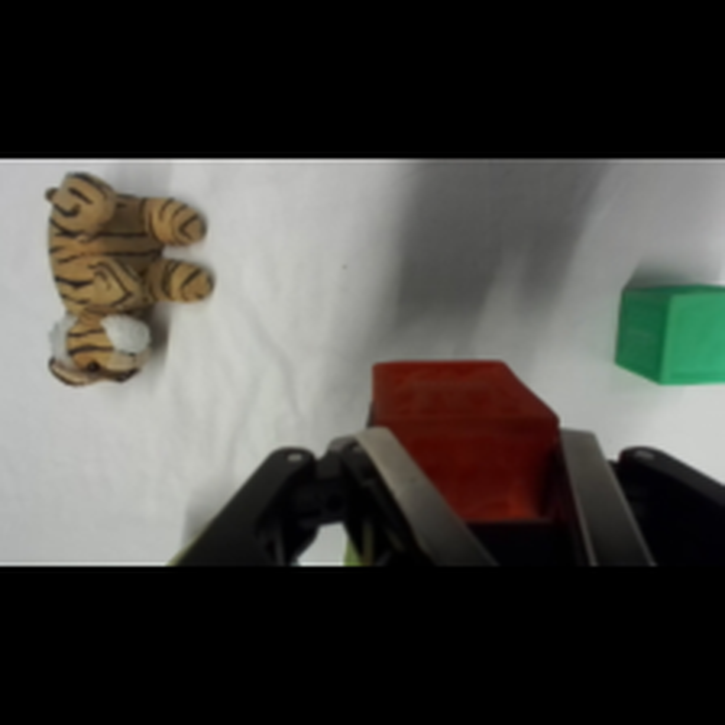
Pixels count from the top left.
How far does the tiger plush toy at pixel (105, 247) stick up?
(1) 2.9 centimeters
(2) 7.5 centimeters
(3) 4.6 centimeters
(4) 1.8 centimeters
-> (2)
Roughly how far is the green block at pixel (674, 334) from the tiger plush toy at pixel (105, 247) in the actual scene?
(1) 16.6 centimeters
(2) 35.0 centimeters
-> (2)
